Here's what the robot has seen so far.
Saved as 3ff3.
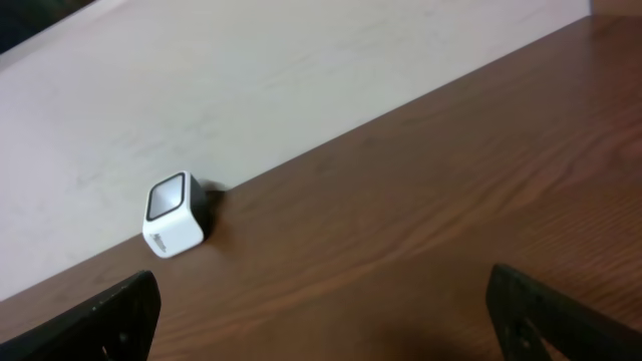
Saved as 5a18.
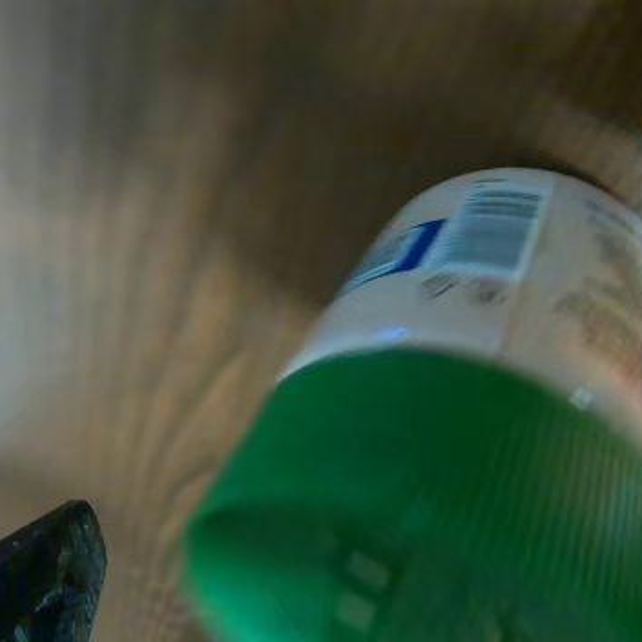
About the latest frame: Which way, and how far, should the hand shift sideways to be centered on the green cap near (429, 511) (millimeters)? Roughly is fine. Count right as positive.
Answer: 5
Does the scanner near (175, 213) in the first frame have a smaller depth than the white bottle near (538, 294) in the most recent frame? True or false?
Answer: False.
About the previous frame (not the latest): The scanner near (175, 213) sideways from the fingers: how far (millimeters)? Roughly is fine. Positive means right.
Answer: -216
